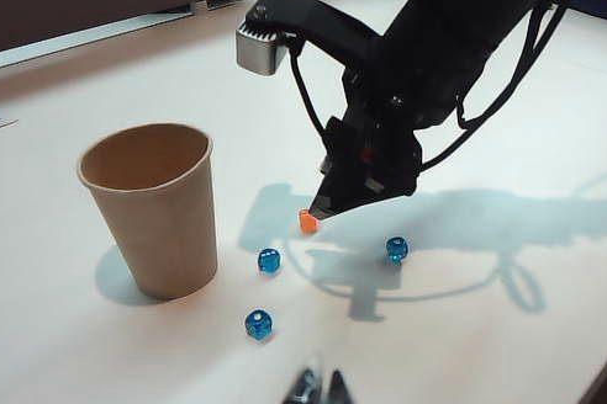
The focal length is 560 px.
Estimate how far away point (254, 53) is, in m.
0.310
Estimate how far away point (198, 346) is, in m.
0.327
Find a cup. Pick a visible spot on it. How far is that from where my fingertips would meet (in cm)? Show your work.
Where the fingertips would meet: at (319, 393), depth ≈ 9.5 cm
Cup: at (156, 208), depth ≈ 30.6 cm
Ahead = object depth − fingertip depth = 30.6 − 9.5 = 21.1 cm
Right of the fingertips ≈ -11.0 cm
Down from the fingertips ≈ -1.6 cm
Distance = √(ahead² + right² + down²) = √(21.1² + (-11.0)² + (-1.6)²) = 23.8 cm
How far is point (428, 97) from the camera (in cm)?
31.0
